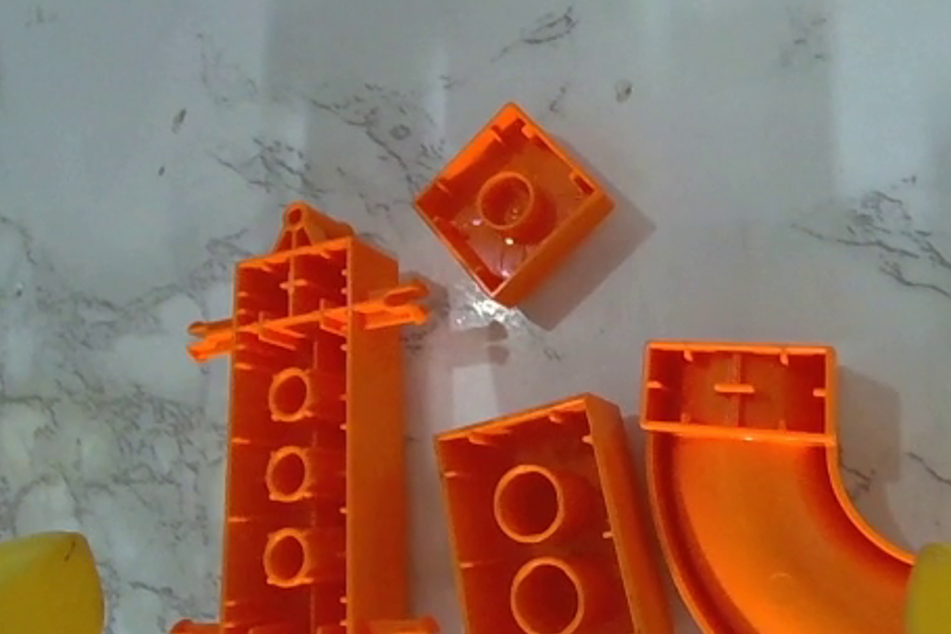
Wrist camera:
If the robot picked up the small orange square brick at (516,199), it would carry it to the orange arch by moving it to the right in the frame.
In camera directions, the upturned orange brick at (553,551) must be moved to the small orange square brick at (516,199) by 1 centimeter to the left, 7 centimeters up and 3 centimeters forward.
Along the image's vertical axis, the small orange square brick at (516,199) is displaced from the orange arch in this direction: up.
